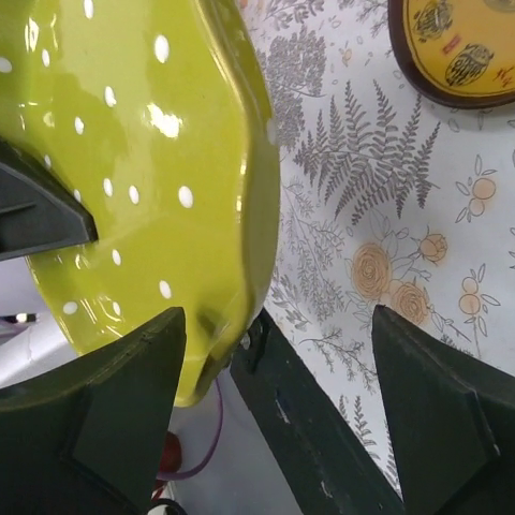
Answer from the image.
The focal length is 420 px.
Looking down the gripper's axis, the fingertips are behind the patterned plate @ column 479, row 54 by 13.5 cm.
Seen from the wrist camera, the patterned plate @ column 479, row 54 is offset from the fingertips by 10.0 cm to the right.
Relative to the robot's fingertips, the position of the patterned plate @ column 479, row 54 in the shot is higher.
